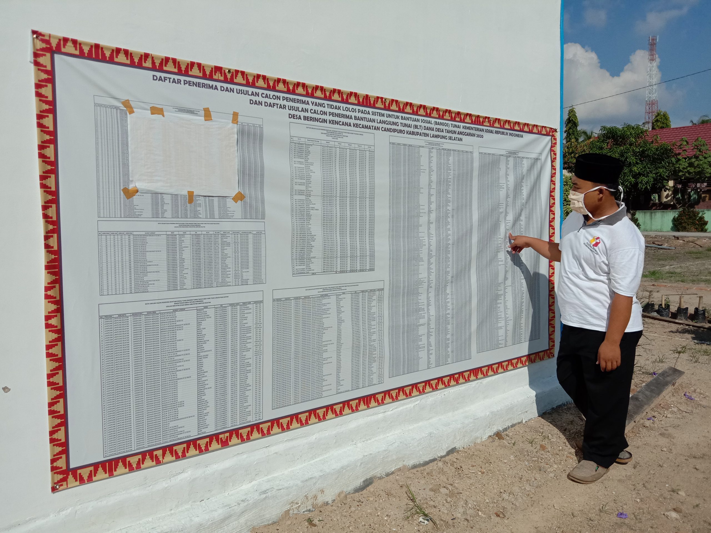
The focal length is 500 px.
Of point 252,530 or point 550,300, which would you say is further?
point 550,300

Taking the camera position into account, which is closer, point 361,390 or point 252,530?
point 252,530

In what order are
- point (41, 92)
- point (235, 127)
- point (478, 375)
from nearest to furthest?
point (41, 92), point (235, 127), point (478, 375)

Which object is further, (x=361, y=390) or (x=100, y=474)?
(x=361, y=390)

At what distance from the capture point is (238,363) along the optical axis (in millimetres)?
2438

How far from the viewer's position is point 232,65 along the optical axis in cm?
235

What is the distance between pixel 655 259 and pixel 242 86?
1583cm

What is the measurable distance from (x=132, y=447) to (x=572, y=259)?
2.66 metres

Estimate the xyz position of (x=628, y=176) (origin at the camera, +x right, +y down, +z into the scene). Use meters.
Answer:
(12.21, -4.03, 22.19)

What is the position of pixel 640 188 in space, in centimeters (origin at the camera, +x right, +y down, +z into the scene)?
(1282, -353, 2230)

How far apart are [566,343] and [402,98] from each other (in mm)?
1913

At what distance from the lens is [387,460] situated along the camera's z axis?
2.95 metres

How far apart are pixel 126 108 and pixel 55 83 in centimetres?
26

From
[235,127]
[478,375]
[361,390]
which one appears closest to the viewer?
[235,127]

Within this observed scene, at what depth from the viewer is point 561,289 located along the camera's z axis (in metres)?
3.25

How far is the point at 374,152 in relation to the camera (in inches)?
111

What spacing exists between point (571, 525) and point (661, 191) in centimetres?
2874

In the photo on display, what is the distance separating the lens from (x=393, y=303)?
9.82ft

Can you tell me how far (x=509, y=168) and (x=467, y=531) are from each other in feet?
7.77

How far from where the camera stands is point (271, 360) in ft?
8.32

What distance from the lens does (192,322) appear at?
2.29 meters

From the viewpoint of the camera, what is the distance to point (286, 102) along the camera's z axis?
8.20ft

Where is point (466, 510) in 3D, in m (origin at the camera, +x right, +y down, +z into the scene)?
(0.61, 1.34, 2.73)
